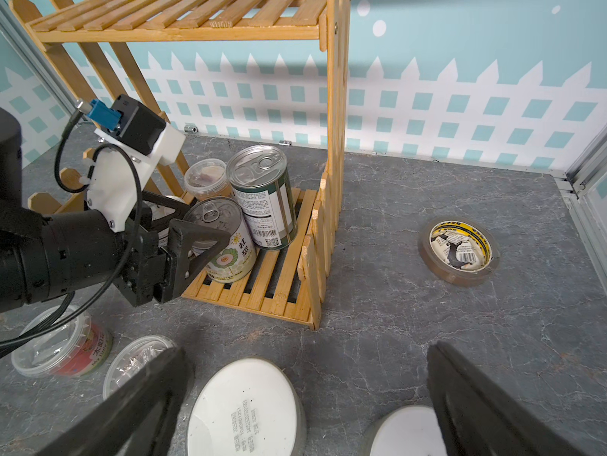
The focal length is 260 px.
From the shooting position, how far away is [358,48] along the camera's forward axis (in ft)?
1.45

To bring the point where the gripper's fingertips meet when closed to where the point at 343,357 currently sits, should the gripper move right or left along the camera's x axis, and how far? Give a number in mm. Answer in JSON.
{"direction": "right", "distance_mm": 47}

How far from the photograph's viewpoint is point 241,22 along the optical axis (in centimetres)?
19.5

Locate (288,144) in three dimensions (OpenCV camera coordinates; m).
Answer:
(-0.033, -0.178, 0.579)

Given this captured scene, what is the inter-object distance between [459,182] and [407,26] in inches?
10.30

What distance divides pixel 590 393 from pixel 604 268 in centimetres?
19.8

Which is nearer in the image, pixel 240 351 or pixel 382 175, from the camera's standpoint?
pixel 240 351

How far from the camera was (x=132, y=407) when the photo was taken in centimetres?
7.0

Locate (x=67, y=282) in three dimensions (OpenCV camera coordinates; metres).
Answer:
(-0.178, 0.038, 0.195)

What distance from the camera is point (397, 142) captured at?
21.49 inches

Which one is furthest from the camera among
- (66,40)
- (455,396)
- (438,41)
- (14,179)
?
(438,41)

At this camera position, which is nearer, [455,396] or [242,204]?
[455,396]

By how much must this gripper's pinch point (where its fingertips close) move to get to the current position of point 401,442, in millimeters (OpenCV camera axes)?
(69, 95, 88)

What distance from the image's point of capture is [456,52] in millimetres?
406

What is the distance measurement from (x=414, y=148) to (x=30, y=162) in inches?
37.26

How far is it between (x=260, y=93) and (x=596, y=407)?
0.66 m

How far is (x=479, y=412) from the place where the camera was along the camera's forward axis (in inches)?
2.81

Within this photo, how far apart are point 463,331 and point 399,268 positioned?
4.07 inches

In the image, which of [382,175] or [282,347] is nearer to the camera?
[282,347]

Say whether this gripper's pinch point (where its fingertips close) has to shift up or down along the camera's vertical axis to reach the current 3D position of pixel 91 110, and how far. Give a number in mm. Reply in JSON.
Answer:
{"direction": "up", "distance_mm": 134}

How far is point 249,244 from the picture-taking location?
0.35 m

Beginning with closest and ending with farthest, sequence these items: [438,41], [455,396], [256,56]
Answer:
[455,396] → [438,41] → [256,56]

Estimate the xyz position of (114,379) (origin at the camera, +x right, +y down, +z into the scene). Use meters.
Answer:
(-0.188, 0.140, 0.260)

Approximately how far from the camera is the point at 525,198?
1.414ft

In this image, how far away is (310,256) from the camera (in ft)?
0.70

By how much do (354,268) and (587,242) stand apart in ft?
1.21

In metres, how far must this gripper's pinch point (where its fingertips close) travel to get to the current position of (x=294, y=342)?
0.25
